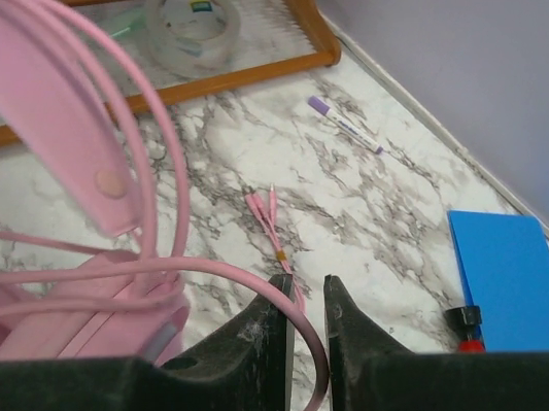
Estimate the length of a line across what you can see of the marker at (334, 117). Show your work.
True size ≈ 12.4 cm
Opposite edges: (309, 98), (380, 152)
Size in the image = √((380 − 309)² + (152 − 98)²) = 89 px
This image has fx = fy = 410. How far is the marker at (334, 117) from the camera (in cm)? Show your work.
Depth = focal length × true size ÷ size in the image = 410 × 12.4 ÷ 89 = 57.1 cm
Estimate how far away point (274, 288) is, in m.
0.117
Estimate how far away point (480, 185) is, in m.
0.608
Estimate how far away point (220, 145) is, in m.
0.497
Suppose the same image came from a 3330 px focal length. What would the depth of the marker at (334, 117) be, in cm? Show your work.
Depth = focal length × true size ÷ size in the image = 3330 × 12.4 ÷ 89 = 464.0 cm
